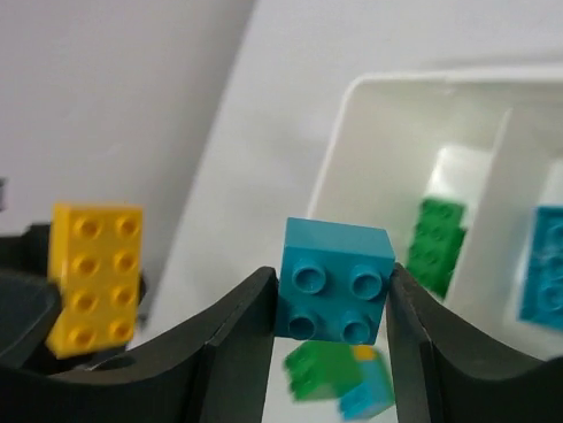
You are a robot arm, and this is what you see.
Q1. If the yellow brick at 95,238 were shoved straight away from the green brick at 323,368, which way would it slide in the camera's view, right or left?
A1. Left.

Q2. Taking horizontal pixel position as a number rising toward the right, does the yellow brick at 95,238 score lower than the green brick at 323,368?
A2. Yes.

